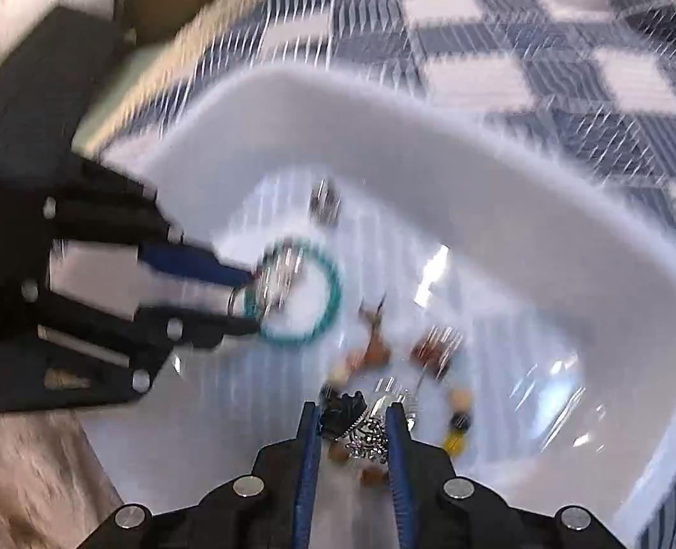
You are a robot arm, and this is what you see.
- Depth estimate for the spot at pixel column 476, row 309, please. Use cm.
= 18.1
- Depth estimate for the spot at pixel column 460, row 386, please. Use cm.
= 16.8
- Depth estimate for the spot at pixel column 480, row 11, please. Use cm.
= 29.8
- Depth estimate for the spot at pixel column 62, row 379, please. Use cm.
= 10.8
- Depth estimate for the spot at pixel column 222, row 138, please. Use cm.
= 22.1
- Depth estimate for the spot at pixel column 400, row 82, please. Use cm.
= 26.6
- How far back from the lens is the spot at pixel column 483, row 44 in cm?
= 27.1
